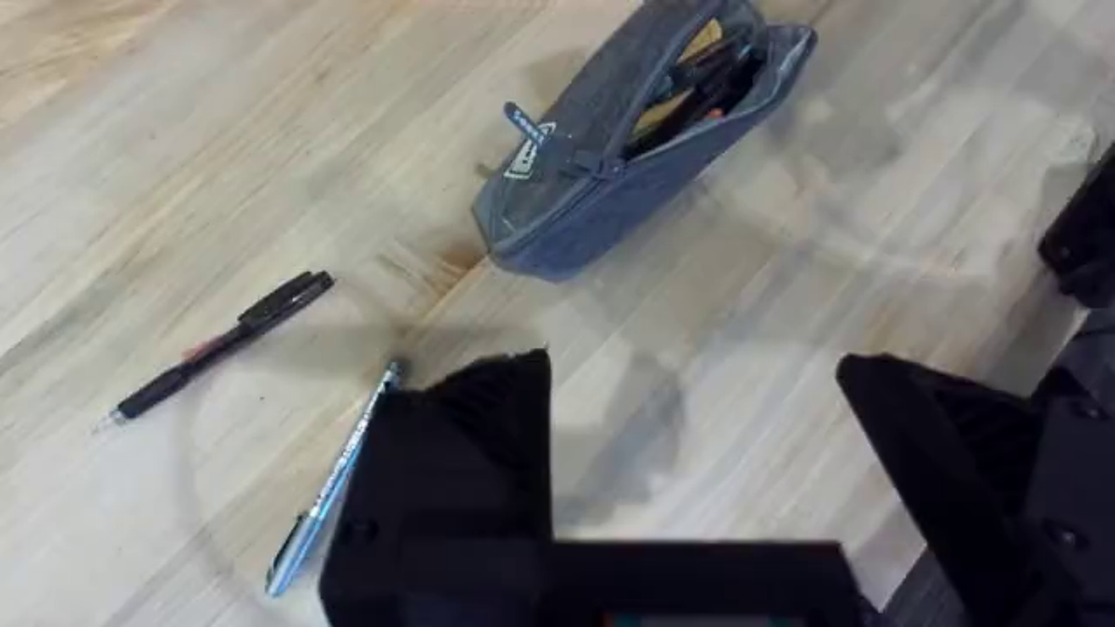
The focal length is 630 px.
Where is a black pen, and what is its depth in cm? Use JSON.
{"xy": [222, 349], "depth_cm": 34.9}
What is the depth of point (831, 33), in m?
0.470
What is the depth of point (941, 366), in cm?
46.2
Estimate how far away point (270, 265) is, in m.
0.366
